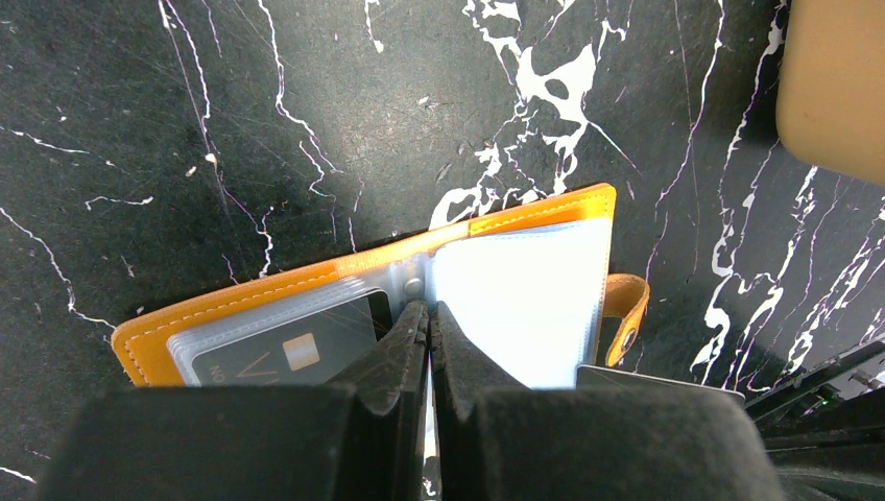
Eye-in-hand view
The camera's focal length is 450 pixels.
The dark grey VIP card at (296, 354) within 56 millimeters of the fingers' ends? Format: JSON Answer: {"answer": true}
